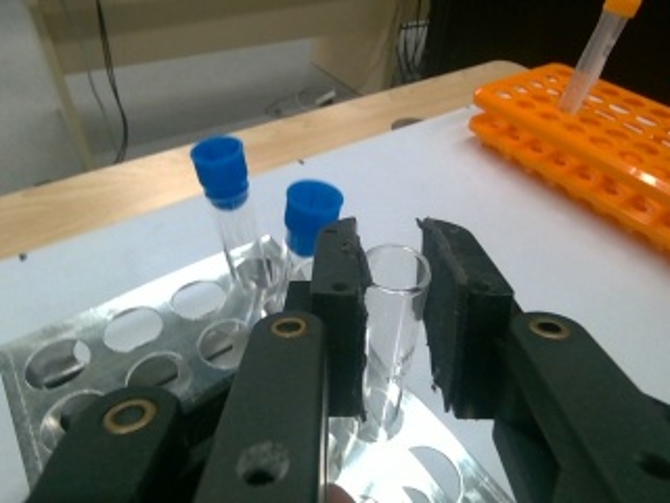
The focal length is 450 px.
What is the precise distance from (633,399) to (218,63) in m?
2.371

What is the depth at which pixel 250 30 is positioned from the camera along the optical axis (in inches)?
57.29

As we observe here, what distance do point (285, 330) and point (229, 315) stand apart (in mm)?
90

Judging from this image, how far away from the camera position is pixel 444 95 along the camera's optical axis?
0.518 m

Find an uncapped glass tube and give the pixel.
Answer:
[392, 323]

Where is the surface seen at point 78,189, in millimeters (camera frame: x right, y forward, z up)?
(-201, 357, 49)

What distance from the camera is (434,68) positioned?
4.613 feet

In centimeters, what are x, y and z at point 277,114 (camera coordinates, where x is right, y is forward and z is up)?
(-22.8, 180.5, 54.6)

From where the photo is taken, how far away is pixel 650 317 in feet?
0.872

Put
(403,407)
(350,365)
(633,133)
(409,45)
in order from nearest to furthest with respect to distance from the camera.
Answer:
(350,365) → (403,407) → (633,133) → (409,45)

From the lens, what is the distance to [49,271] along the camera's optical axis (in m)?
0.266

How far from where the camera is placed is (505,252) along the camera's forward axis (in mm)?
301

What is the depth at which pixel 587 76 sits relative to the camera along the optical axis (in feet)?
1.087

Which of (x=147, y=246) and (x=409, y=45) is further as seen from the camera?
(x=409, y=45)

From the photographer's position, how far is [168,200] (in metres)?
0.353

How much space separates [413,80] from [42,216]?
1.715 meters

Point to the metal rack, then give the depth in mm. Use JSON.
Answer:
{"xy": [112, 363], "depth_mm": 143}

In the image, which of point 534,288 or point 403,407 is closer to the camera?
point 403,407

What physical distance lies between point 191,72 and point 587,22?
1639mm
